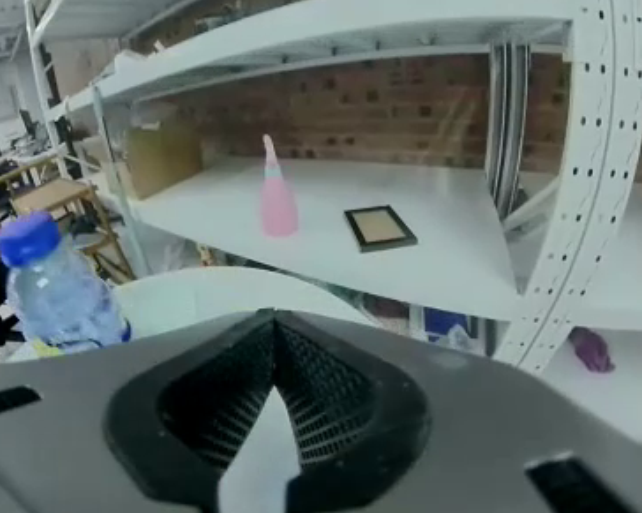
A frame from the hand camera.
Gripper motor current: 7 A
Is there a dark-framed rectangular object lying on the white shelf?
Yes, a rectangular object with a dark frame is lying on the shelf.
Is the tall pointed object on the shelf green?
No, the tall pointed object is mostly pink.
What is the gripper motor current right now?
The gripper motor current is 7 A.
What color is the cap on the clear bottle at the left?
Blue.
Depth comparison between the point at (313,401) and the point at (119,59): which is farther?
point at (119,59)
